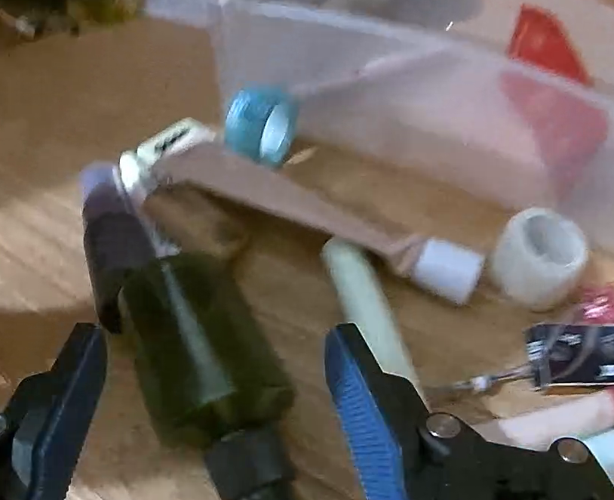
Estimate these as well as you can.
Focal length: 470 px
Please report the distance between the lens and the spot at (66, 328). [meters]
The spot at (66, 328) sits about 0.164 m away.
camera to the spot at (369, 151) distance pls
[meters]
Roughly 0.229 m from the viewpoint.
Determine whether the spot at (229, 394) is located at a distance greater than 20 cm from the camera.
No.
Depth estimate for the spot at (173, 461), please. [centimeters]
Its depth is about 13.6 cm.
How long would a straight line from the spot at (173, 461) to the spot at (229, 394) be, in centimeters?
Estimated: 4.9 cm.
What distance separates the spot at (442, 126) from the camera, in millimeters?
197 mm, roughly.
